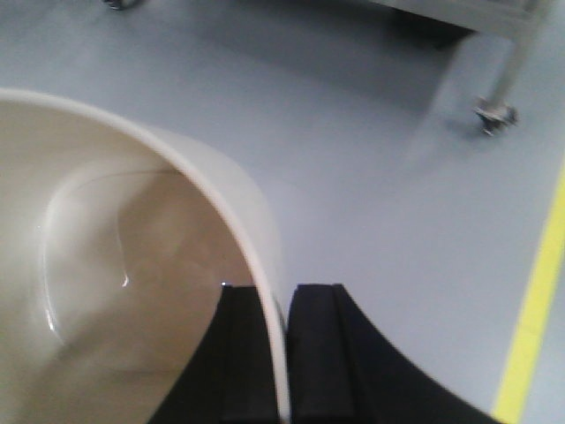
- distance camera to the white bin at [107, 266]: 218 mm.
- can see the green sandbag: NO.
